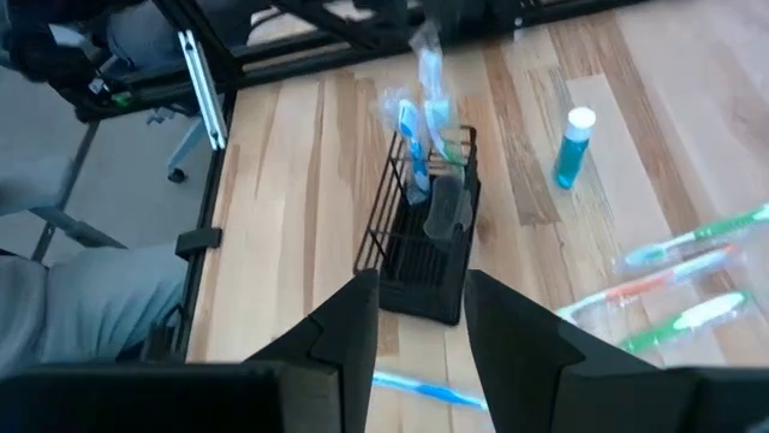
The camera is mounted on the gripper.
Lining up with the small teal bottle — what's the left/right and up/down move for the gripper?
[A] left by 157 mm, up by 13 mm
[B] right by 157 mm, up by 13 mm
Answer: B
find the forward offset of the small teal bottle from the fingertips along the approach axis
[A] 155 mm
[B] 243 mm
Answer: B
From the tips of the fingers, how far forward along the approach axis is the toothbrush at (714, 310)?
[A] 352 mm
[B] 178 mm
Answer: B
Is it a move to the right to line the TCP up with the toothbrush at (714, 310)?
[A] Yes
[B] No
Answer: A
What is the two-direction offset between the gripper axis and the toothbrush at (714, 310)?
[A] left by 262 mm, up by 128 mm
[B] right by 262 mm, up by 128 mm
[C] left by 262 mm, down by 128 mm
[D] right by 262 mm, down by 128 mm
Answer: D
